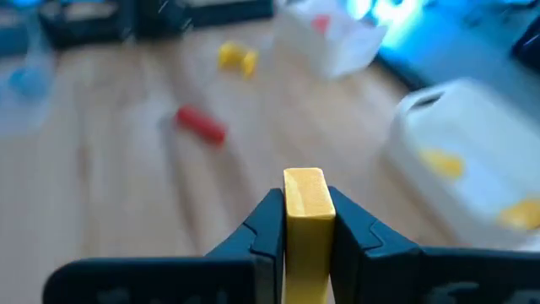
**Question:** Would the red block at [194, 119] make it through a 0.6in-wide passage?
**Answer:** no

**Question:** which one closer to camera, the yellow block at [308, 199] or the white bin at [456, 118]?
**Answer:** the yellow block

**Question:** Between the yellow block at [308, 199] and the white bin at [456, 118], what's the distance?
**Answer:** about 16.6in

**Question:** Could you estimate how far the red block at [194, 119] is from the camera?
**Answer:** about 15.0in

